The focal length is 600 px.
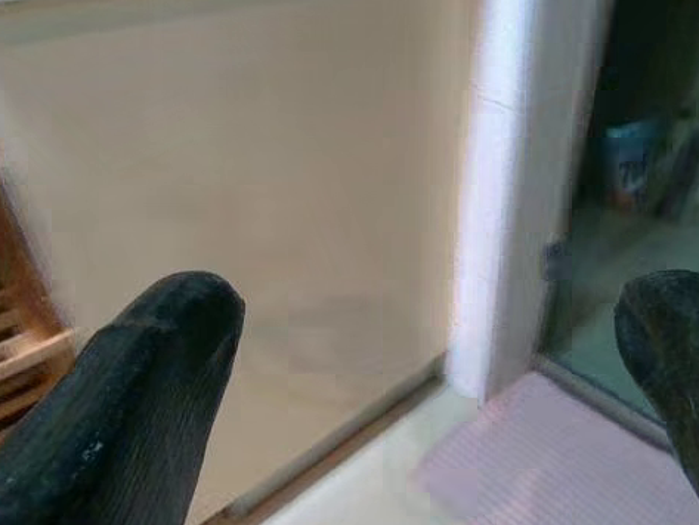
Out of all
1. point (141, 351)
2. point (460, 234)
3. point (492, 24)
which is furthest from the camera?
point (460, 234)

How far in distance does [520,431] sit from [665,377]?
1.063m

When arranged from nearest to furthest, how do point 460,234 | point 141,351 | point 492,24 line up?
point 141,351 < point 492,24 < point 460,234

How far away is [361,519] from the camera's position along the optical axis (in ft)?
3.126

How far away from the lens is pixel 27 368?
0.662 meters

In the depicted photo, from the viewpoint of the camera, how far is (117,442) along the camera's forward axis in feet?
0.212

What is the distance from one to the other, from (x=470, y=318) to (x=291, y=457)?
1.230 feet

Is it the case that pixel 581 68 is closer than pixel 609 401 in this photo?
Yes

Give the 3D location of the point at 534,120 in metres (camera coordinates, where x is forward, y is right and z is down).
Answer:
(0.826, 0.261, -0.201)

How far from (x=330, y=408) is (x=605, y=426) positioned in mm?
513

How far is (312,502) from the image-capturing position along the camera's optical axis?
98.3 centimetres

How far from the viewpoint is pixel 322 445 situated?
3.371 ft

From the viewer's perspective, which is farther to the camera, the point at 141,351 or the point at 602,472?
the point at 602,472

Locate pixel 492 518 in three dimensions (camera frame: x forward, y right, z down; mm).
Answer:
(940, 227, 404)

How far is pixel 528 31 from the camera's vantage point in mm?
740

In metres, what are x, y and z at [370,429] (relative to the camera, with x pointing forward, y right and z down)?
(1.095, 0.039, 0.303)

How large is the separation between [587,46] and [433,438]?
69.5 centimetres

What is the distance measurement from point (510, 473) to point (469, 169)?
0.518 meters

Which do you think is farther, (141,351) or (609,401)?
(609,401)

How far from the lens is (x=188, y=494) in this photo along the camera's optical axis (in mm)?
88

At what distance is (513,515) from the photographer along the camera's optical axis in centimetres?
94.1

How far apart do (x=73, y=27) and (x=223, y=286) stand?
47.2cm

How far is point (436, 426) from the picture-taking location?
3.593 ft
